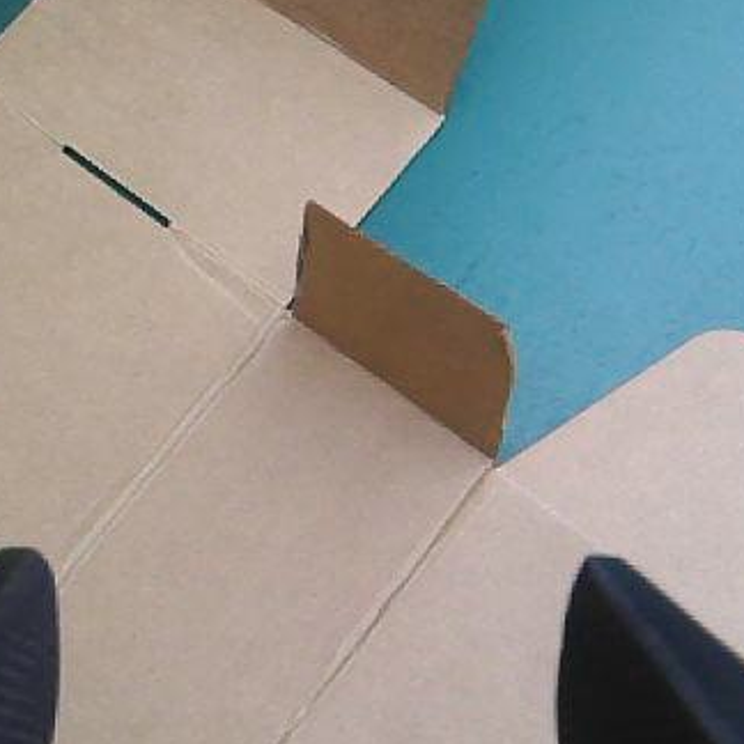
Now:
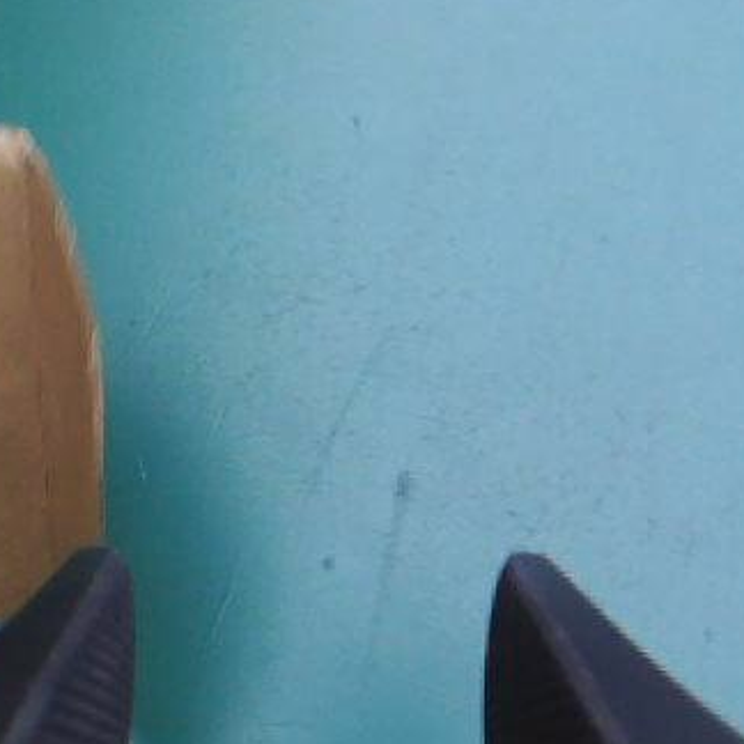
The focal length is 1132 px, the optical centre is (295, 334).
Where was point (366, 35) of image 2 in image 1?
out of view
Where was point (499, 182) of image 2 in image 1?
out of view
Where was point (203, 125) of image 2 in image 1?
out of view
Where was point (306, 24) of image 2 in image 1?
out of view
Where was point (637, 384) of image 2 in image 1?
out of view
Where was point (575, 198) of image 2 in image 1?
out of view
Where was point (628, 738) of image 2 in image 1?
on the gripper
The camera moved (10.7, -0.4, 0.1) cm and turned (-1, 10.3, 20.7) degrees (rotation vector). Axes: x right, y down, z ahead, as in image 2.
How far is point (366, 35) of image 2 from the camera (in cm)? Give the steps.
Same point in image 1: out of view, so can't triangulate
Depth ≈ 45.9 cm
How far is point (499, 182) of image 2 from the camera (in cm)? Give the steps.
Same point in image 1: out of view, so can't triangulate
Depth ≈ 43.7 cm
